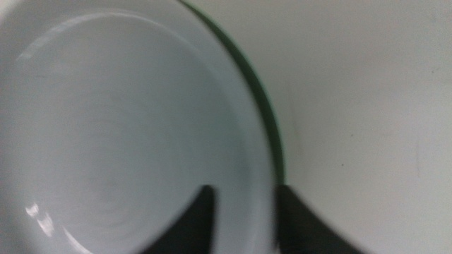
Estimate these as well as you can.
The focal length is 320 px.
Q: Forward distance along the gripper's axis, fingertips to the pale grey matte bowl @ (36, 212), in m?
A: 0.060 meters or so.
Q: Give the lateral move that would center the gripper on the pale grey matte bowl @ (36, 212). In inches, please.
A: From here, 4.7 inches left.
